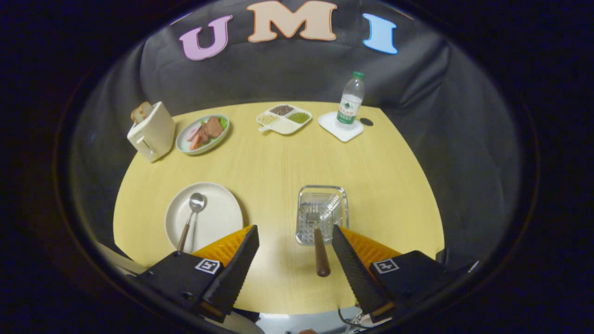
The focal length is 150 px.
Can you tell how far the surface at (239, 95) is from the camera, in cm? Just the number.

59.3

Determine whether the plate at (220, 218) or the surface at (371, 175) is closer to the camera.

plate at (220, 218)

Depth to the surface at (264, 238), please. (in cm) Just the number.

28.4

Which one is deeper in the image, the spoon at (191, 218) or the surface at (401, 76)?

surface at (401, 76)

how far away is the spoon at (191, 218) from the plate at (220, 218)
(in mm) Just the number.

85

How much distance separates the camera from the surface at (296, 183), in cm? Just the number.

36.5

